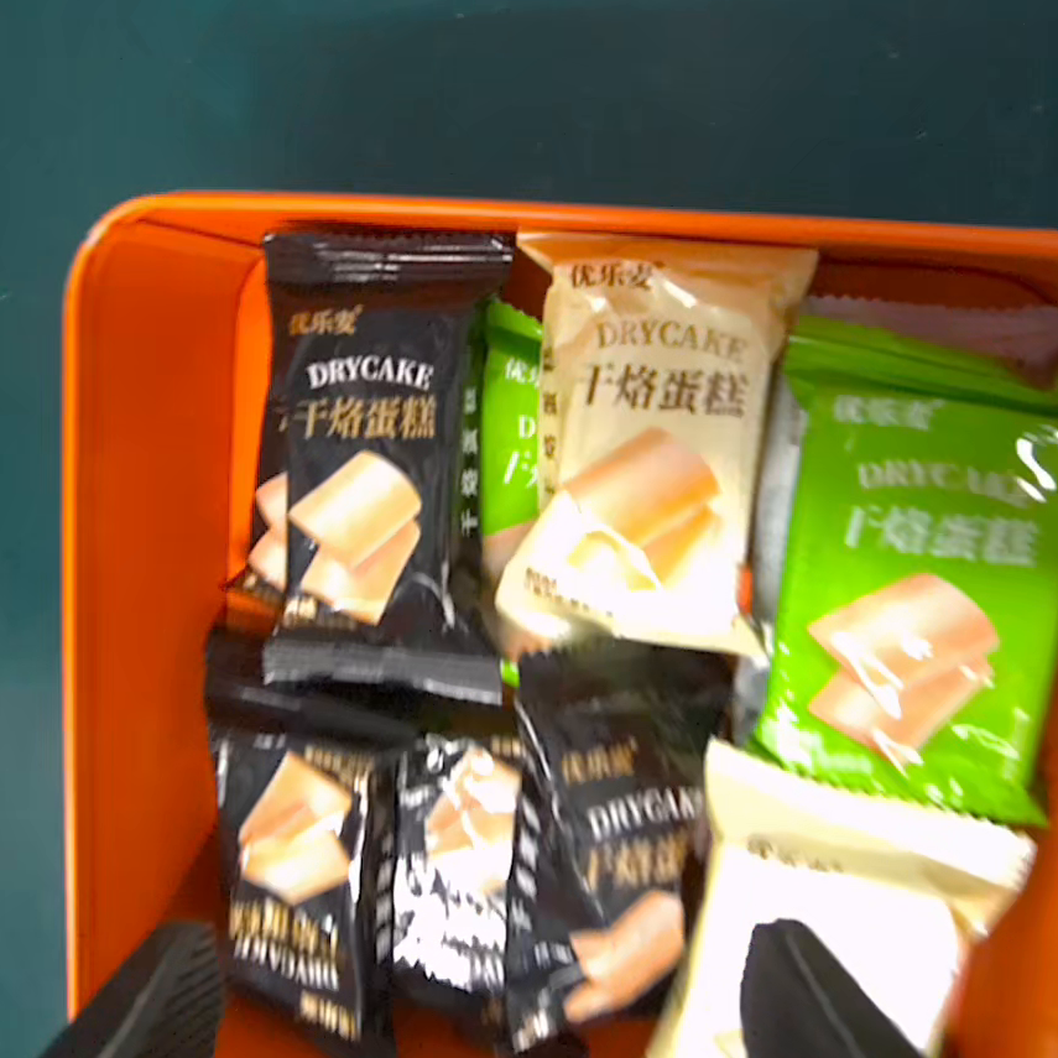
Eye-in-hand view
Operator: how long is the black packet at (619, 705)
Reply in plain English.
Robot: At full length, the black packet at (619, 705) measures close to 7.5 centimetres.
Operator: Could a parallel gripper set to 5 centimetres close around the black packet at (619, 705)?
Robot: yes
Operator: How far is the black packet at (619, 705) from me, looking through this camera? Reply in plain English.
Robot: Along the camera's viewing axis, the black packet at (619, 705) is 17.0 centimetres out.
